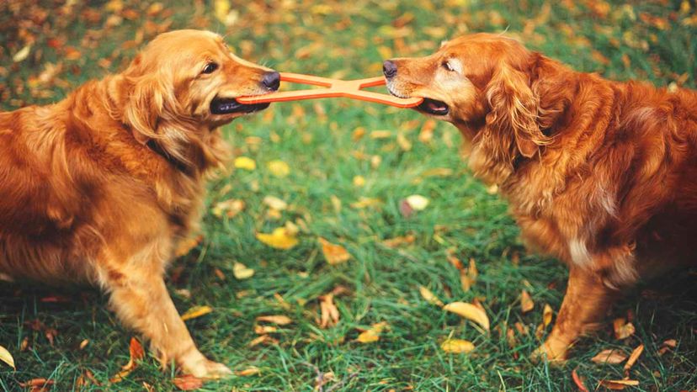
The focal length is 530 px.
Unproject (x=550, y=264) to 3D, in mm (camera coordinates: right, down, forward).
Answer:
(1368, 464, 3600)

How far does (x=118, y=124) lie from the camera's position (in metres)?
2.75

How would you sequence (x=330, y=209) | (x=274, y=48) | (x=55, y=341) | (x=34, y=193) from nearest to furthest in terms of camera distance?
(x=34, y=193) < (x=55, y=341) < (x=330, y=209) < (x=274, y=48)

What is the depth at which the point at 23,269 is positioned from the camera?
2953mm

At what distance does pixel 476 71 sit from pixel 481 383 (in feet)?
5.56

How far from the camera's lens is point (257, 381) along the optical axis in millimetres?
3020

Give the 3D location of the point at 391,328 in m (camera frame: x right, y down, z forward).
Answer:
(0.27, 0.82, 3.28)

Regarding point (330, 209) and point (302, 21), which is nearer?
point (330, 209)

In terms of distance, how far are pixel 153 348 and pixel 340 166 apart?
2130 millimetres

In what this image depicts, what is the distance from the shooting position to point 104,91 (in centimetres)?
279

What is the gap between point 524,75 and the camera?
2721mm

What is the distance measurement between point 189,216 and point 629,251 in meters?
2.39

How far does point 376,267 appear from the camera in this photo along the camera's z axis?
12.2 ft

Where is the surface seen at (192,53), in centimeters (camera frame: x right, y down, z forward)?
(-82, -75, 278)

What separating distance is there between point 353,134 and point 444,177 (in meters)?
0.99

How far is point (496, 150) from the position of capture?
284 cm

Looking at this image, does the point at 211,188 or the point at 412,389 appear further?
the point at 211,188

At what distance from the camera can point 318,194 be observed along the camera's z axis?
427 cm

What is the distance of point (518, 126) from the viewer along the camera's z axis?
2.69 meters

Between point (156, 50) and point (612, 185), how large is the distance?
7.89ft

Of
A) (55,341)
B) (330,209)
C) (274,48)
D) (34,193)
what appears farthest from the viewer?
(274,48)

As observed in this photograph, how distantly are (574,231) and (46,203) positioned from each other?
2.67 m
